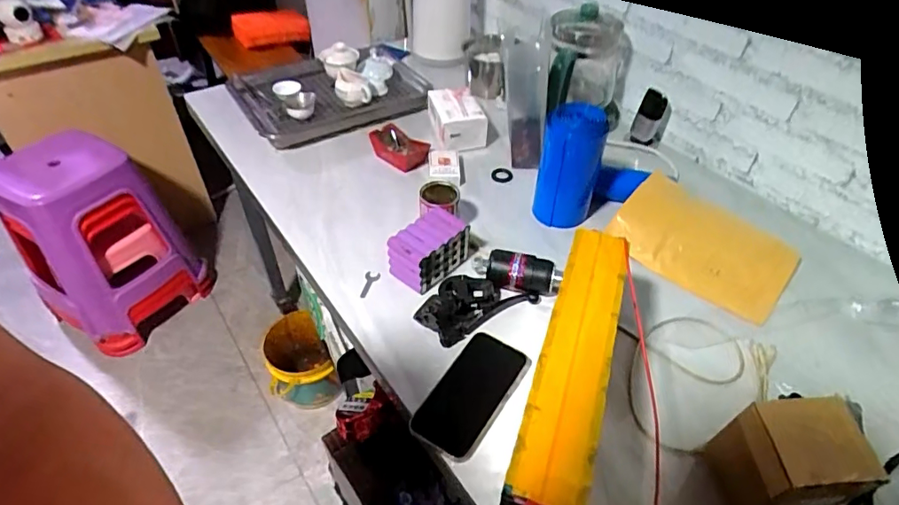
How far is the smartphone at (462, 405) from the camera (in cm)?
62.8
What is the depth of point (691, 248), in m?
0.785
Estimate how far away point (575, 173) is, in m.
0.792
